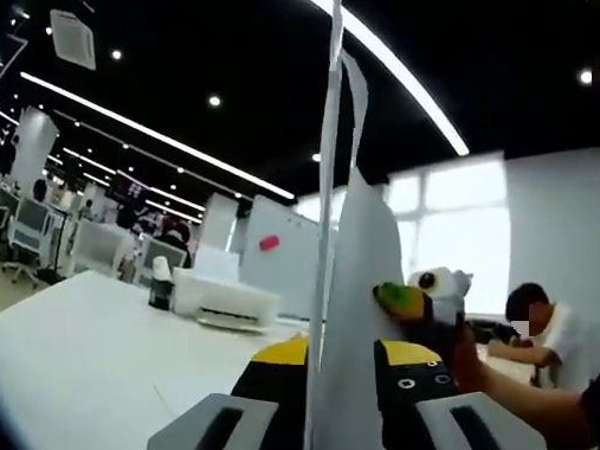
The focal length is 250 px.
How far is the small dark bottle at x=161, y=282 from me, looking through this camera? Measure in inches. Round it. It's about 29in away.
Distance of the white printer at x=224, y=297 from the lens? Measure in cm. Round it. Maybe 84cm.
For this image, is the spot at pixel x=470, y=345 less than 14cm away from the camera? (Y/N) N
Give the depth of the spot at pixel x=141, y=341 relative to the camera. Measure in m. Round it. Approximately 0.41m.
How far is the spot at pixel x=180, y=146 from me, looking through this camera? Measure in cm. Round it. It's about 366cm away.
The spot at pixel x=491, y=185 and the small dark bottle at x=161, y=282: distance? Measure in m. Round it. roughly 2.89m
